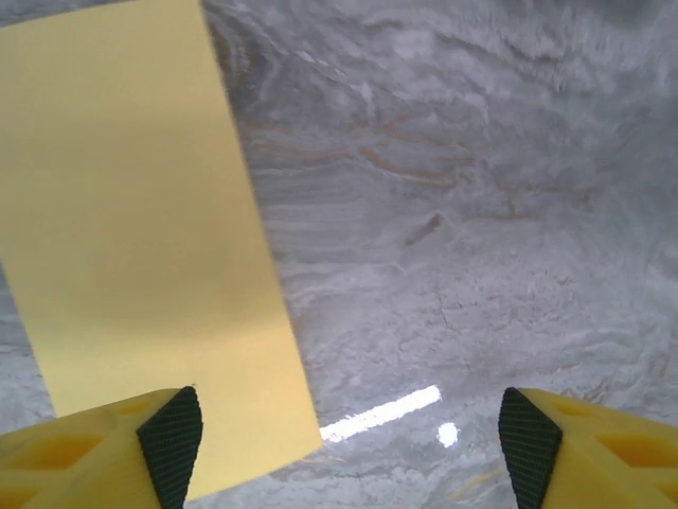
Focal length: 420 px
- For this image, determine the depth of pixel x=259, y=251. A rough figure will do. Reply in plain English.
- Roughly 180 mm from the viewpoint.
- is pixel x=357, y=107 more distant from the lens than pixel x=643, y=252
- No
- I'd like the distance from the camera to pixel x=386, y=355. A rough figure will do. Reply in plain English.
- The camera is 197 mm from pixel x=386, y=355.
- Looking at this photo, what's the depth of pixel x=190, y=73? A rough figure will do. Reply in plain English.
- Pixel x=190, y=73 sits about 171 mm away.
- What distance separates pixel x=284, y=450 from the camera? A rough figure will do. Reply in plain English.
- Somewhere near 174 mm.
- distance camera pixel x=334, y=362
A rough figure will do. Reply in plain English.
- 189 mm or so.
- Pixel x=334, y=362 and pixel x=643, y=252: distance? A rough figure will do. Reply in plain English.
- Approximately 200 mm.
